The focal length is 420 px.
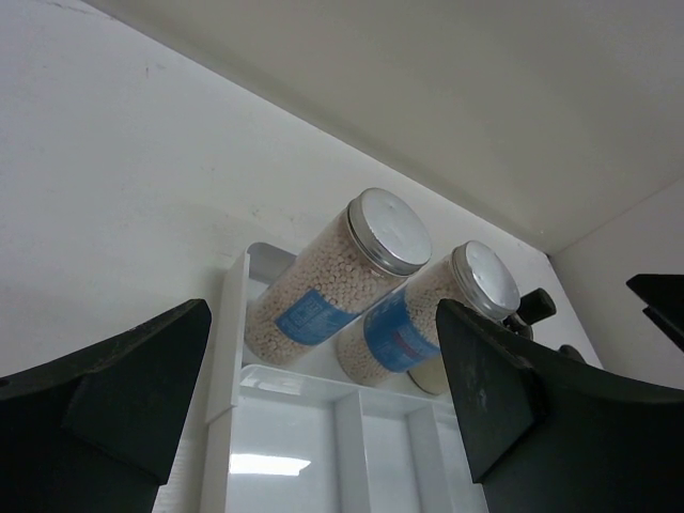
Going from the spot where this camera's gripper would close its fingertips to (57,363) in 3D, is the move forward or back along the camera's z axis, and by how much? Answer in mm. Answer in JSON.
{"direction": "back", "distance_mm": 62}

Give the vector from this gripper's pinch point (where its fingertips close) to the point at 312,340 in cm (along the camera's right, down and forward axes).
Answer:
(-1.0, 3.8, 14.3)

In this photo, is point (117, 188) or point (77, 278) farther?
point (117, 188)

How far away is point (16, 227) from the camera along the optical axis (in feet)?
0.875

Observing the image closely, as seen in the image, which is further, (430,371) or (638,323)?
(638,323)

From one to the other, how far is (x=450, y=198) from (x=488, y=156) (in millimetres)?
93

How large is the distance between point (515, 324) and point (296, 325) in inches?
7.40

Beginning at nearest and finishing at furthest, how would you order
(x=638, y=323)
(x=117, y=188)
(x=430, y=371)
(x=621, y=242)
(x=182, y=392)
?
1. (x=182, y=392)
2. (x=117, y=188)
3. (x=430, y=371)
4. (x=638, y=323)
5. (x=621, y=242)

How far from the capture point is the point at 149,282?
300mm

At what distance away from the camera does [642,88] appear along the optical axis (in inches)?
23.91

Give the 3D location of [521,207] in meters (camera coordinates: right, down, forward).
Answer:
(0.356, -0.104, 0.790)

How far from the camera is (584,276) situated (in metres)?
0.854

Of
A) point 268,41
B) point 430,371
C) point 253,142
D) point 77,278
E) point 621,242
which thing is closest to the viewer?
point 77,278

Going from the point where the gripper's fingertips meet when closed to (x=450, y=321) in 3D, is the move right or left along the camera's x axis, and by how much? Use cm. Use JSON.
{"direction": "right", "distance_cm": 4.1}

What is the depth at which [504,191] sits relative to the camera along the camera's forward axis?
752mm

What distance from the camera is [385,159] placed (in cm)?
66.7

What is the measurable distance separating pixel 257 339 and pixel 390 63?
420mm

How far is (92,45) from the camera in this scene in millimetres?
405

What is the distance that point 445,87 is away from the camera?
58.1 centimetres

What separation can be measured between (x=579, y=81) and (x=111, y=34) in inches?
23.89

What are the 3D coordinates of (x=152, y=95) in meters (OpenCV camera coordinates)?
(-0.182, -0.167, 0.415)

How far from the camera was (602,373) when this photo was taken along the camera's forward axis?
80 mm

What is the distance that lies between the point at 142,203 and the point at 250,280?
10.7 cm

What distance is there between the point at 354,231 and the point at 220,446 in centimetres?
14.7

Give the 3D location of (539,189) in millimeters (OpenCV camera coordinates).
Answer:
(373, -133, 754)

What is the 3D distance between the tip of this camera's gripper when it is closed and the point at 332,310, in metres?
0.117

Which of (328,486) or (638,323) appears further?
(638,323)
